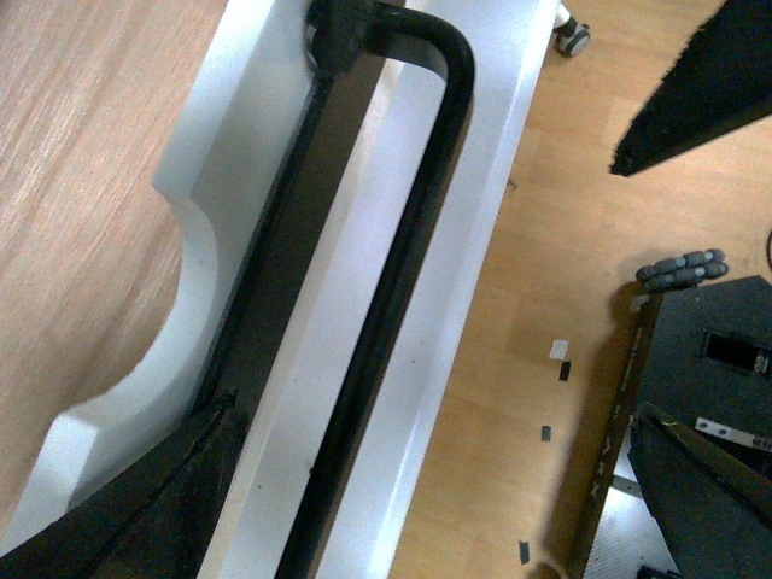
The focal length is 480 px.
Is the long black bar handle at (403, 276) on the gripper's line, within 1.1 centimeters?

no

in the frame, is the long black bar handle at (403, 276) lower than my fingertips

no

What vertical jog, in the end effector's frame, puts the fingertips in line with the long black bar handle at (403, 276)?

up by 2.4 centimeters

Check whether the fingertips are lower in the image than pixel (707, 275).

yes

